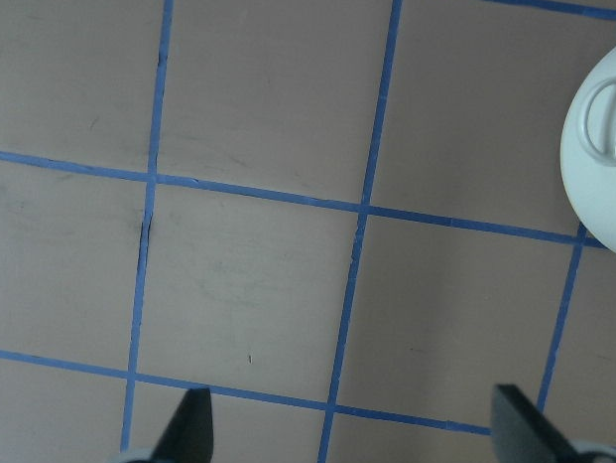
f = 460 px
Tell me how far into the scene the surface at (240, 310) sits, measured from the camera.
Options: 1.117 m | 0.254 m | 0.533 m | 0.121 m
0.533 m
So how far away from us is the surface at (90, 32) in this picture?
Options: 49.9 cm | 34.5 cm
49.9 cm
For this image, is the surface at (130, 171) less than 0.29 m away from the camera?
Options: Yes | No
No
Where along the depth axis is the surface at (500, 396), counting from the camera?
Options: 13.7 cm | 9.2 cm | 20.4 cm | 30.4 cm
13.7 cm
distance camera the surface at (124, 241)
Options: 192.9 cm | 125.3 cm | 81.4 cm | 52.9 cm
52.9 cm
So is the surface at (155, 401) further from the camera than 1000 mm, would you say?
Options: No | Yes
No
